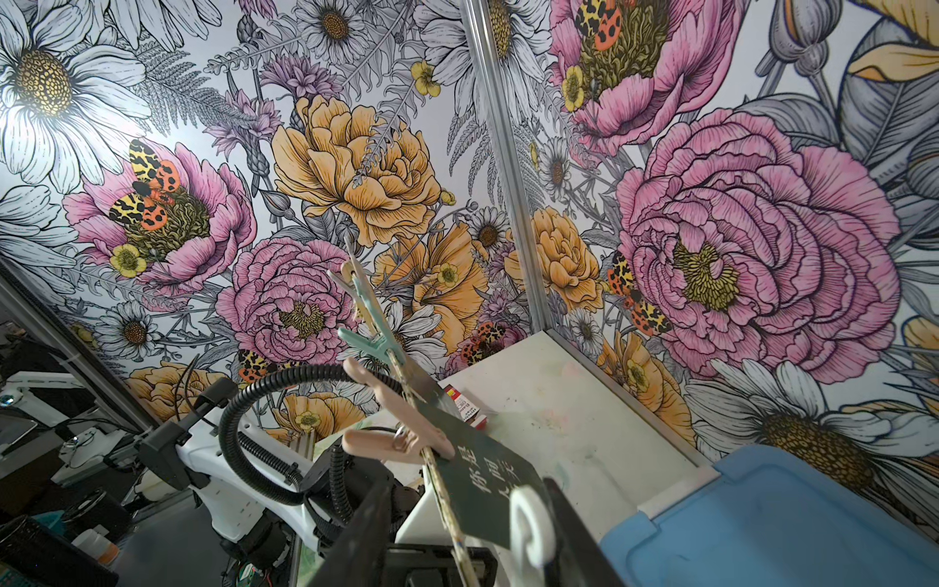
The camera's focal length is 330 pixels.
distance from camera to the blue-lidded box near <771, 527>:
0.306 m
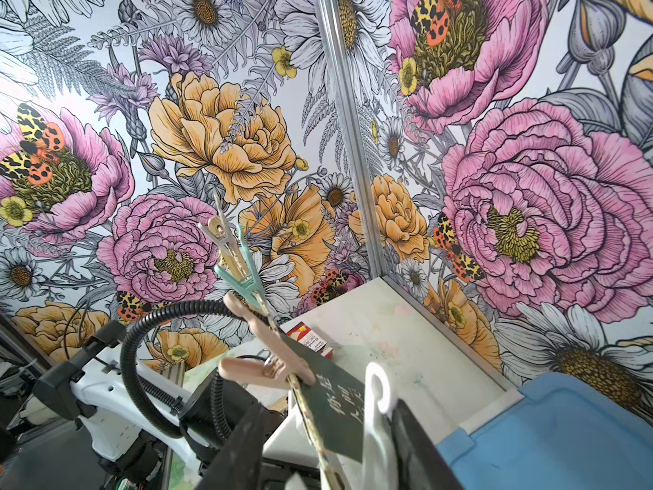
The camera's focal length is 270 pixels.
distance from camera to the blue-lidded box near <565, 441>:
0.314 m
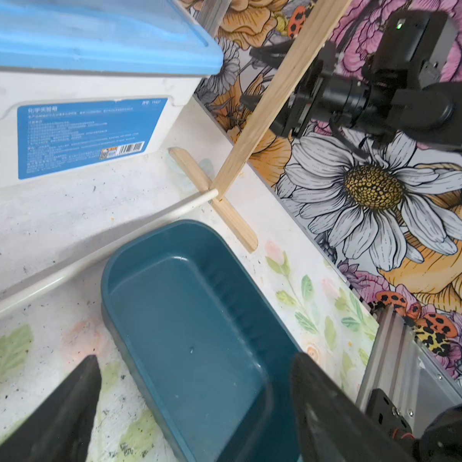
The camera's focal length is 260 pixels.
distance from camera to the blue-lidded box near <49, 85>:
0.227 m
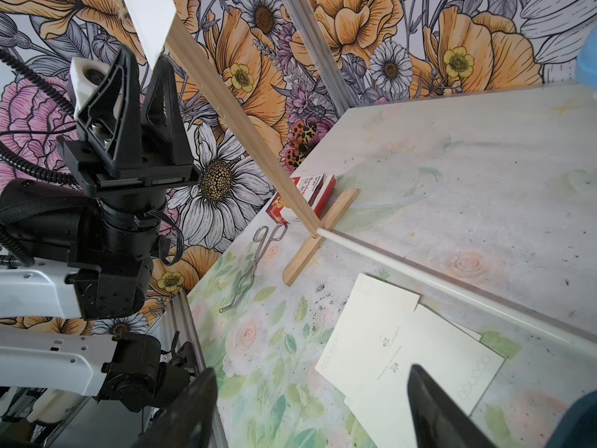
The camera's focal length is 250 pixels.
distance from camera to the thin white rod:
0.230 m
